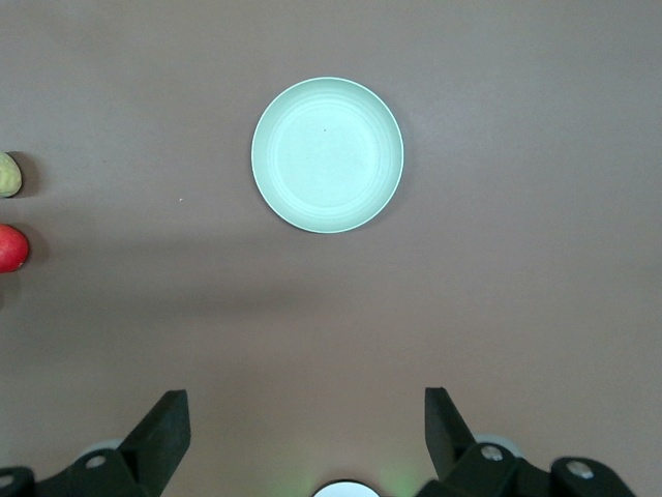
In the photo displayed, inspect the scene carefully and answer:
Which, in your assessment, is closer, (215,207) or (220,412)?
(215,207)

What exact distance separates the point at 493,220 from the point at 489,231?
0.019 meters

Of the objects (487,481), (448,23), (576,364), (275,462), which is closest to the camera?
(487,481)

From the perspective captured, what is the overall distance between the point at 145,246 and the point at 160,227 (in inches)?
1.69

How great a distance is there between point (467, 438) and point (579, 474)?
0.096 ft

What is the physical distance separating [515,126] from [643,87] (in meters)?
0.190

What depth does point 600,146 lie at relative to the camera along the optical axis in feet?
1.967

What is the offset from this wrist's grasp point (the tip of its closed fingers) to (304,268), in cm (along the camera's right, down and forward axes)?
(-3.6, -3.0, 48.3)

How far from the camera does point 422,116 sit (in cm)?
59.8

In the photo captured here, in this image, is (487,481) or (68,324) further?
(68,324)

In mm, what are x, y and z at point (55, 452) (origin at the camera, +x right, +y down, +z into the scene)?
(-507, 370, 723)

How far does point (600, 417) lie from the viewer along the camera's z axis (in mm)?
686

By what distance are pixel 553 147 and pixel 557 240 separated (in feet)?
0.474

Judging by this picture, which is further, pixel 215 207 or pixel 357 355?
pixel 357 355

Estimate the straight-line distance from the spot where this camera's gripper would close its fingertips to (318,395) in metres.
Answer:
0.559

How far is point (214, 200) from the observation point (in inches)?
24.77

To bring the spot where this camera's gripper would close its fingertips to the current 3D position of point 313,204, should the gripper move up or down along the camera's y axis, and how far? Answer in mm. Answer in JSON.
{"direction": "up", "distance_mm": 130}

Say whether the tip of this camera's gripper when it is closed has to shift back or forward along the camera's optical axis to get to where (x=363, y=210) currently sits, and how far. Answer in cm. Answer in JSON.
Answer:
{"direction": "forward", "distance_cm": 45.1}

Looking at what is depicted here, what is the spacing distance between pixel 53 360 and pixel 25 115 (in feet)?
1.336

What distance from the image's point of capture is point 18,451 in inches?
28.51

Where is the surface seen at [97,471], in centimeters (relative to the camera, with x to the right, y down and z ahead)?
(-5.9, 5.5, 9.9)

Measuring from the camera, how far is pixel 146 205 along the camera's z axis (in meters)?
0.633

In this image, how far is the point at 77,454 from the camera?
0.723 metres

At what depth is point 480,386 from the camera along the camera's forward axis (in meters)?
0.680

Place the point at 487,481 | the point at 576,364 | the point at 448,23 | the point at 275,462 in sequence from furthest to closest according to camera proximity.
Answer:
the point at 275,462, the point at 576,364, the point at 448,23, the point at 487,481

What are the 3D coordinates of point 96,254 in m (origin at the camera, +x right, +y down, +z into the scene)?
(-0.388, 0.007, 0.650)

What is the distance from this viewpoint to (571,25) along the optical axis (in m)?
0.569
